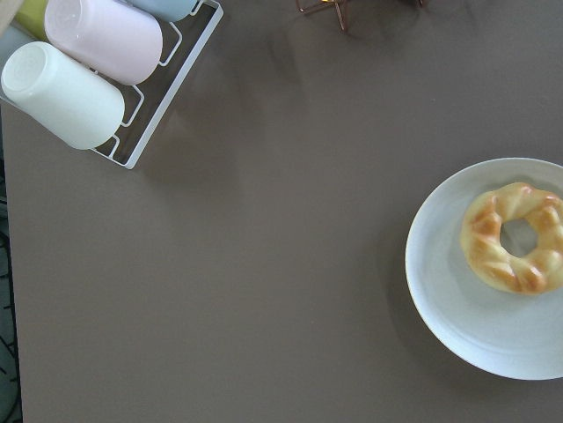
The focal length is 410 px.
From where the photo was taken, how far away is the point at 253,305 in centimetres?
42.9

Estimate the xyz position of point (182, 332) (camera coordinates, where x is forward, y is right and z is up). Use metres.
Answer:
(0.437, -0.106, -0.127)

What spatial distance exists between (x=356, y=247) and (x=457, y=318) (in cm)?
11.5

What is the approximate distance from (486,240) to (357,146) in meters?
0.158

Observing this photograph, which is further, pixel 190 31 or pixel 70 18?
pixel 190 31

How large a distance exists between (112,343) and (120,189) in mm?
173

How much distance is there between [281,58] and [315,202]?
0.177 m

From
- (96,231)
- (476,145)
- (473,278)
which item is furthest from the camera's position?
(96,231)

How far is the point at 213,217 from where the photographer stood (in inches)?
17.92

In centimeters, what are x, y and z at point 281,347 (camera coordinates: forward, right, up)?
(41.6, -0.1, -13.6)

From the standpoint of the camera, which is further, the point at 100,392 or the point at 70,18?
the point at 100,392

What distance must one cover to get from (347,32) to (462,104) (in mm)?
152

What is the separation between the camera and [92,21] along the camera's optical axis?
353mm

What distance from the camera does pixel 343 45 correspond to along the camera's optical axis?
0.467 m

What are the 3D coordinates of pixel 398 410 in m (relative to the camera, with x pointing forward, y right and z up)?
(0.386, 0.110, -0.185)

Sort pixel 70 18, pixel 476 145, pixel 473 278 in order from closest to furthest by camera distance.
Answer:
1. pixel 70 18
2. pixel 473 278
3. pixel 476 145

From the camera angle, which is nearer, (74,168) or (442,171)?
(442,171)

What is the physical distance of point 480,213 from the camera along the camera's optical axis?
38.1cm

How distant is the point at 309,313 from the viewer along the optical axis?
418 mm

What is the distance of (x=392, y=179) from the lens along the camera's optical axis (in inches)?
16.87

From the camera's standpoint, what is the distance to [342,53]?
0.465 meters

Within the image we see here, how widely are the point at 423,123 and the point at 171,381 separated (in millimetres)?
379

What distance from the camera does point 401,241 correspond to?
41.5 cm
